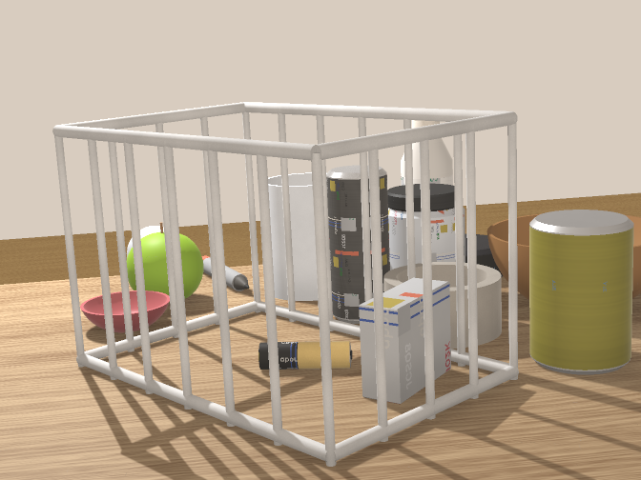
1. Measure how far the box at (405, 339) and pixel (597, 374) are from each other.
~0.152 m
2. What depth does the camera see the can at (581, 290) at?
~0.723 m
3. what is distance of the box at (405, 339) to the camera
~0.698 m
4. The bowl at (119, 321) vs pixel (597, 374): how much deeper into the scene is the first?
~0.131 m
